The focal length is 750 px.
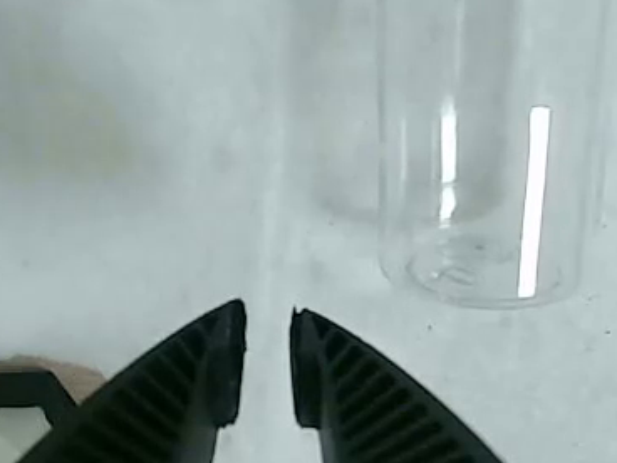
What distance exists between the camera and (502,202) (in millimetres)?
170

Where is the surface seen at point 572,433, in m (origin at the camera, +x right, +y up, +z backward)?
(0.069, -0.053, -0.194)

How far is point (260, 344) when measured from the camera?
0.177 m

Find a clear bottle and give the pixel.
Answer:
[497, 69]

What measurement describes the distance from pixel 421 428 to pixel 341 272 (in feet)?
0.238

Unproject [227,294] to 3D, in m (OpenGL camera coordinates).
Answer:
(-0.018, -0.014, -0.171)

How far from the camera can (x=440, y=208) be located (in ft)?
0.554

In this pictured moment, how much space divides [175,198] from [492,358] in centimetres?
8.6

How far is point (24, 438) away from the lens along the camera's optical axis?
0.534ft

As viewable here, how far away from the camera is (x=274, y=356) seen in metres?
0.178

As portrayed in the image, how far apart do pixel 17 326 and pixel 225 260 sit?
4.8 cm

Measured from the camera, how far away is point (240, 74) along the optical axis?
154mm

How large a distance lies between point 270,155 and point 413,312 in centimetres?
5.1

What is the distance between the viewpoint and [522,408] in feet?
0.625

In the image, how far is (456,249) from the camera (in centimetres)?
17.3
